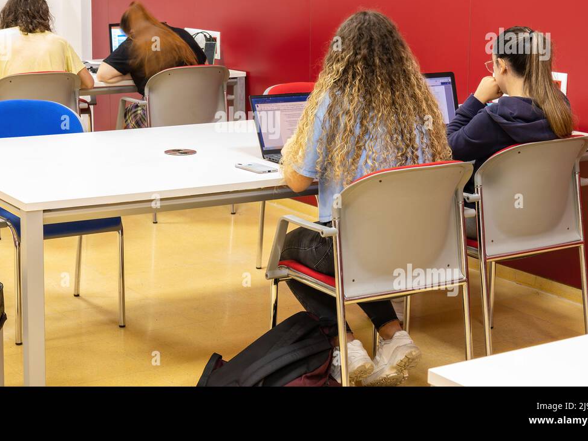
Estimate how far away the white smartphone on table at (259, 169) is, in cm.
293.8
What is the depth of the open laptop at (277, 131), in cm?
328.1
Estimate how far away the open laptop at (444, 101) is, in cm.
374.4
